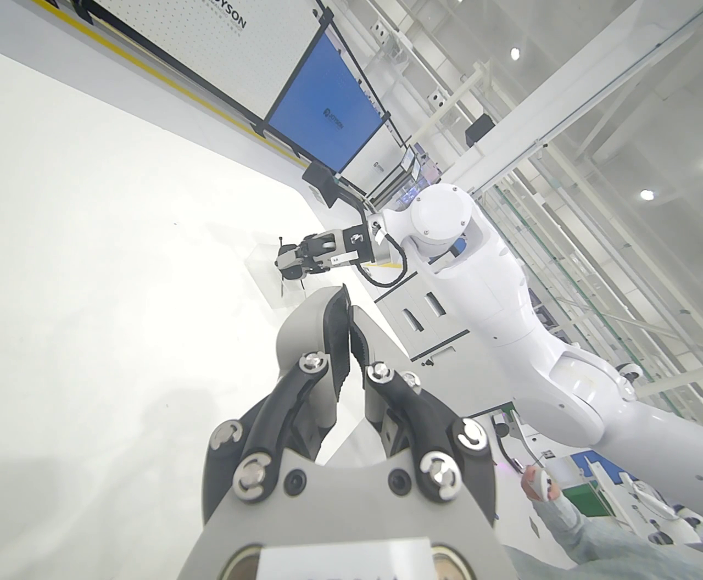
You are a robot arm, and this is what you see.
### Roughly how far is the spot at [513, 61] from the spot at [230, 261] in the actual scene?
4.99 m.

### For this image, is the camera closer to the spot at [262, 39] or not, when compared with the spot at [506, 100]? Reply YES or NO.
YES.

### Which is closest to the camera between the spot at [476, 166] and the spot at [230, 261]?
The spot at [230, 261].

### Which one is deeper in the image, the spot at [486, 50] or the spot at [125, 271]?
The spot at [486, 50].

### Camera distance of the spot at [513, 61]?
3.25 m.

### How far are the spot at [125, 271] and the spot at [262, 39] from each other?
2.33 m.

